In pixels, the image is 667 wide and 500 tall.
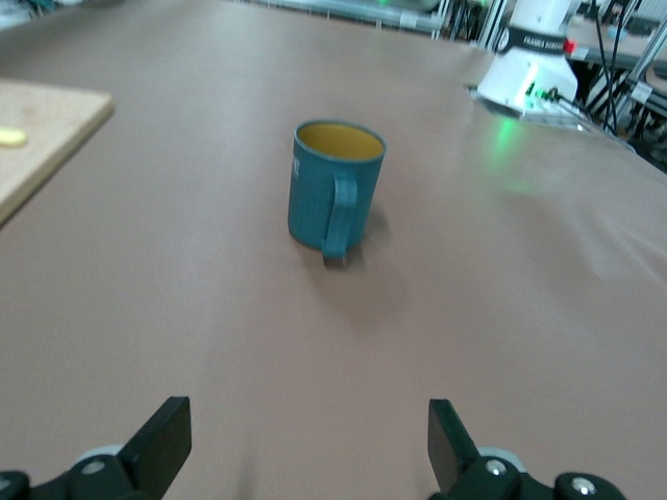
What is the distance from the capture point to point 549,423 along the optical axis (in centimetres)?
27.1

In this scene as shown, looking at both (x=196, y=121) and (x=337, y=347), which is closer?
(x=337, y=347)

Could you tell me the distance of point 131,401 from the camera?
23.7 cm

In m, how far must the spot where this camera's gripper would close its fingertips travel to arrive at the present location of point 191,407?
0.112

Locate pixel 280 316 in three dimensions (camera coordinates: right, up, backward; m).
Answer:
(-0.043, -0.047, -0.308)

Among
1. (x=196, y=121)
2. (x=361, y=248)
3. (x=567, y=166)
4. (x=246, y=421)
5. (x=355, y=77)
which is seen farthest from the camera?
(x=355, y=77)

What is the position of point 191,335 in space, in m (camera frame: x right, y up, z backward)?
(-0.101, -0.057, -0.280)

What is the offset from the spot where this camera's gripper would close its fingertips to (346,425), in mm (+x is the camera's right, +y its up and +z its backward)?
(16, -43, -83)

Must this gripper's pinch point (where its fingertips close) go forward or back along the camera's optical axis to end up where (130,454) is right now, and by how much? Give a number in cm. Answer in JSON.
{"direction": "back", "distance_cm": 5.1}

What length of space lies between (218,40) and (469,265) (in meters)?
0.833

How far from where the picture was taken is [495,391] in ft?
0.934

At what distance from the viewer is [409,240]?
414 mm

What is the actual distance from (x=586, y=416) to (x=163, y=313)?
0.309 metres

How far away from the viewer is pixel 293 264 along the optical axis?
1.172 feet

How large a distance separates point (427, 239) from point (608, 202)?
12.98 inches

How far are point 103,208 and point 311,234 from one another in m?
0.195

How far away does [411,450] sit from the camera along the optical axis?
0.241m

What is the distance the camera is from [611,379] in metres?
0.310

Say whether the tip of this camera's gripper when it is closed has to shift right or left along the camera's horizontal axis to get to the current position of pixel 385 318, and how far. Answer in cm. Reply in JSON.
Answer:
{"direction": "right", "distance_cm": 4.9}

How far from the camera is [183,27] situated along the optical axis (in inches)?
37.76

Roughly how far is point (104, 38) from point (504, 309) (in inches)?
35.10

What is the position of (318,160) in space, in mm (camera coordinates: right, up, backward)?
(-15, 75, -325)

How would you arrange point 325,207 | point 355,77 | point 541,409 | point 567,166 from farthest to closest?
point 355,77, point 567,166, point 325,207, point 541,409

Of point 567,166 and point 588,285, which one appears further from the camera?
point 567,166

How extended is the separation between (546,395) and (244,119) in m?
0.511

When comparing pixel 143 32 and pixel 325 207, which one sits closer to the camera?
pixel 325 207

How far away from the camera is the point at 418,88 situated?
0.869 metres
